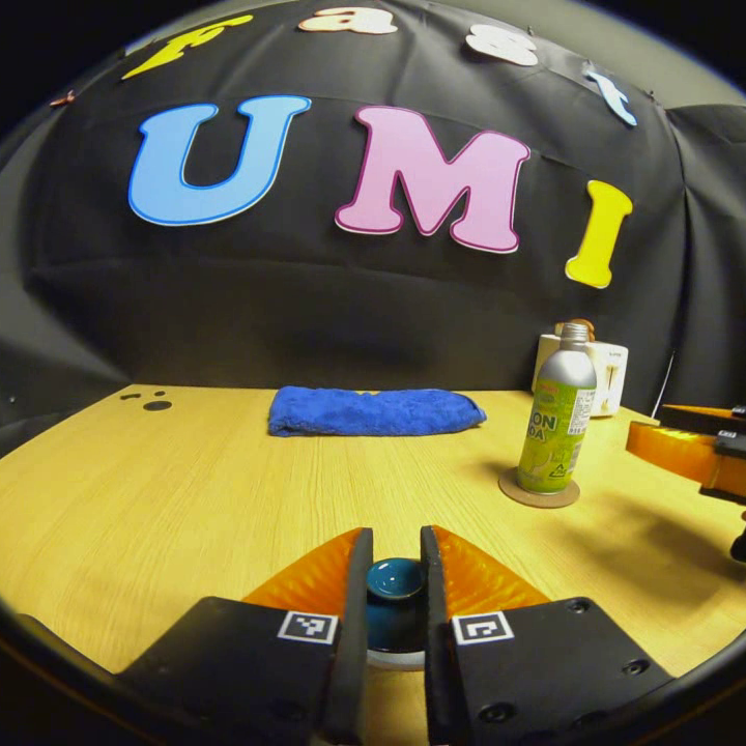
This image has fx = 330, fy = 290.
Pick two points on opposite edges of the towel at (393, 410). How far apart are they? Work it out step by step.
True size ≈ 35.8 cm
Edge pixels: (269, 411), (482, 410)
Apparent size = sqrt((482 - 269)^2 + (411 - 410)^2) = 213 px
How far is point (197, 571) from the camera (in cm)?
16.5
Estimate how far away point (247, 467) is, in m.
0.340
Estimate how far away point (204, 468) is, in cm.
31.8
